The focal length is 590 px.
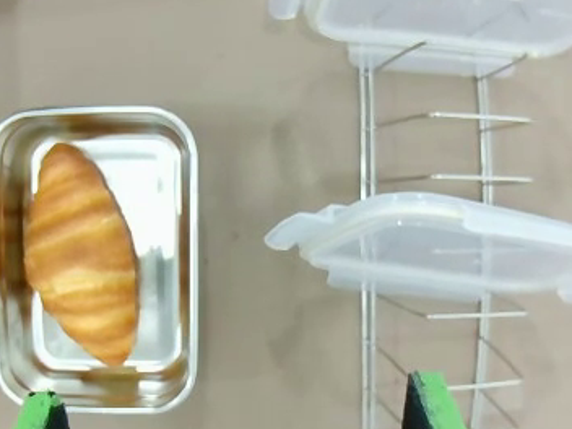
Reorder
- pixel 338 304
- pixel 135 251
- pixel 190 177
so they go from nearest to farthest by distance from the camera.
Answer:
pixel 190 177
pixel 135 251
pixel 338 304

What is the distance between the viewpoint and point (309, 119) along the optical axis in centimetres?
40.1

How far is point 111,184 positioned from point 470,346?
28.6 cm

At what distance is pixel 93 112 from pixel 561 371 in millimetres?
402

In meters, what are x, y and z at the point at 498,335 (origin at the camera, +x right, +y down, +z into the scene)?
(0.164, 0.090, 0.429)

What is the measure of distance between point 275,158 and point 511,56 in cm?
19.0

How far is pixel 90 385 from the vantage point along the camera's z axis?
0.38m

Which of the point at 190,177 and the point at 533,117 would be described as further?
the point at 533,117

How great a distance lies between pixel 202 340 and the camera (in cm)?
39.9

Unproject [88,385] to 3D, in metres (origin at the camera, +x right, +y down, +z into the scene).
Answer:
(-0.134, 0.117, 0.378)

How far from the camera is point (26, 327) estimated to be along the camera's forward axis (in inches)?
14.64

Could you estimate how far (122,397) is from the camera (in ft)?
1.19

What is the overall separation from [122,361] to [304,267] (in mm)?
138

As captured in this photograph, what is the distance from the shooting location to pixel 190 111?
38.9 centimetres

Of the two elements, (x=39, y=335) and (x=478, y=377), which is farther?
(x=478, y=377)

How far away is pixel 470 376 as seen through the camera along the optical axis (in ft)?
1.40

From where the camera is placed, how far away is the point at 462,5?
1.084 ft

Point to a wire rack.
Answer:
(437, 358)
